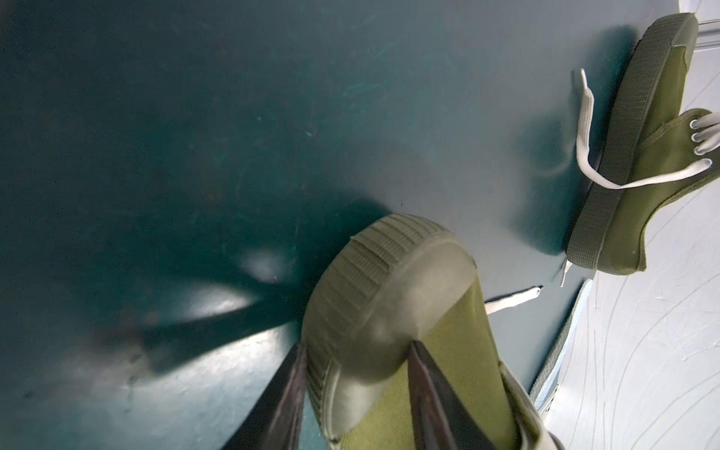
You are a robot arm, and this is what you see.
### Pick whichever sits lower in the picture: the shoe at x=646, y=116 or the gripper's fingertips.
the gripper's fingertips

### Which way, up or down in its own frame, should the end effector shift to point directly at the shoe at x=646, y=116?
up

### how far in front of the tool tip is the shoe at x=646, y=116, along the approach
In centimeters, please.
19.6

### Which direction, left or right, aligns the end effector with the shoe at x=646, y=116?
right

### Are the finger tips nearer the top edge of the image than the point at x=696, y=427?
yes

